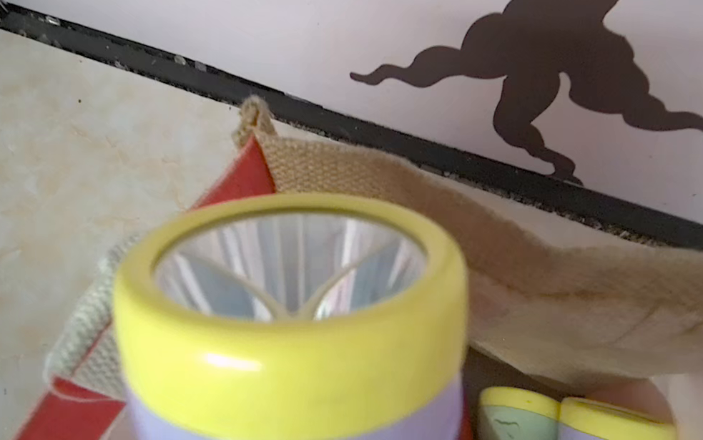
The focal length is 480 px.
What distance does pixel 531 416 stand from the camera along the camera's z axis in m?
0.26

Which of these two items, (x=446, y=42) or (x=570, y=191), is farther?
(x=570, y=191)

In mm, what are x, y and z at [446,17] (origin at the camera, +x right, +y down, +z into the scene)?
(61, -126, 333)

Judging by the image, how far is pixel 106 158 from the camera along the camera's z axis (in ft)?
1.37

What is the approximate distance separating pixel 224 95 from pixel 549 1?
0.913 feet

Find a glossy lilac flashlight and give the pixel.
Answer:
(291,415)

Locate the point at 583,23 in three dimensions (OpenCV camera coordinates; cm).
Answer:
(13.5, -10.8, 30.4)

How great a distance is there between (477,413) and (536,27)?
220 millimetres

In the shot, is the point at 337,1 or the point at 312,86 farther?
the point at 312,86

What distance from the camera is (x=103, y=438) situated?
131 millimetres

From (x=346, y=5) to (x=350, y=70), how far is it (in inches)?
2.23

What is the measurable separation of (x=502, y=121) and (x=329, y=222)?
1.076ft

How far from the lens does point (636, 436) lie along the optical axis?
226 mm

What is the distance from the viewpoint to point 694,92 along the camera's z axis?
1.038 feet

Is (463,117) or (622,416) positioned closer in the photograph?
(622,416)

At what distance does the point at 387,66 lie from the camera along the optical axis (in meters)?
0.38

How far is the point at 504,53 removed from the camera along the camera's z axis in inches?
13.36

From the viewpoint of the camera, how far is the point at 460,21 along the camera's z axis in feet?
1.09
